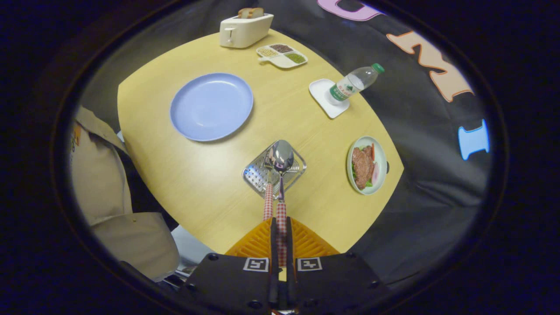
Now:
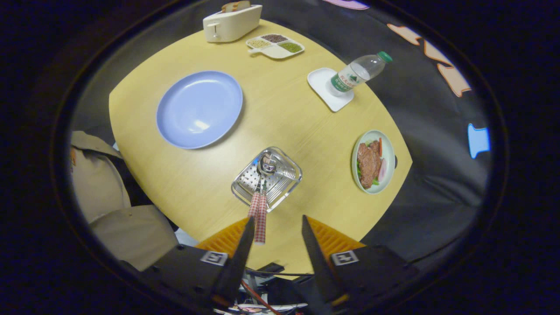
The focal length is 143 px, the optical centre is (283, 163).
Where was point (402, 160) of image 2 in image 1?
[393, 166]
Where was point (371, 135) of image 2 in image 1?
[364, 140]
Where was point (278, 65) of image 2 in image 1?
[284, 74]
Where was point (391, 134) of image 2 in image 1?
[383, 141]
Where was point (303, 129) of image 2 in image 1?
[304, 132]
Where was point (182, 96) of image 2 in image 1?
[195, 94]
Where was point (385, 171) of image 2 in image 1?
[378, 174]
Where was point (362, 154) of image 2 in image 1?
[357, 157]
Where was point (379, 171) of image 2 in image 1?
[372, 173]
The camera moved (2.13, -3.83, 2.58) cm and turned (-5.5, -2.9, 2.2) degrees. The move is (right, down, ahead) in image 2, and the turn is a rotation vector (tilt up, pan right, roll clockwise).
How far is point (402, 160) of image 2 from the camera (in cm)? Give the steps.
Match in image 1: (393, 166)
Lens distortion: too large to triangulate
Depth by eye ≈ 42.4 cm
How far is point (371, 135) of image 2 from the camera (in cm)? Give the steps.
Match in image 1: (364, 140)
Lens distortion: too large to triangulate
Depth by eye ≈ 35.7 cm
